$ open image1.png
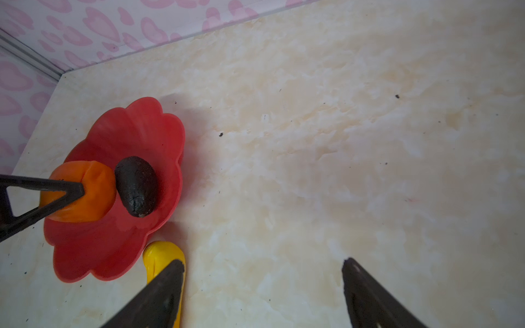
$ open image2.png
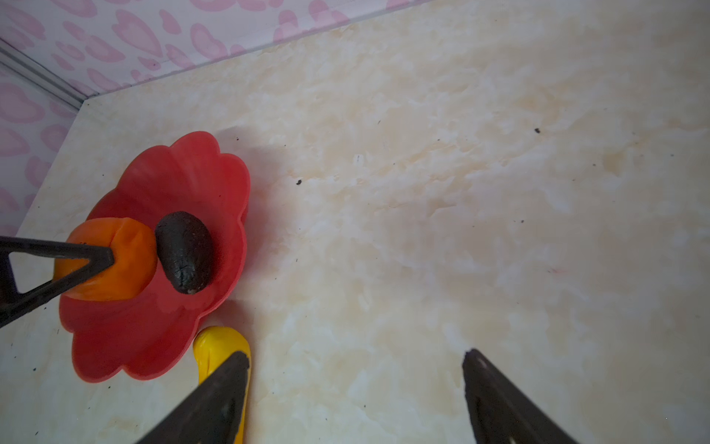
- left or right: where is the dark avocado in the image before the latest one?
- Left.
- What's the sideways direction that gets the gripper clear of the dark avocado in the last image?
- Right.
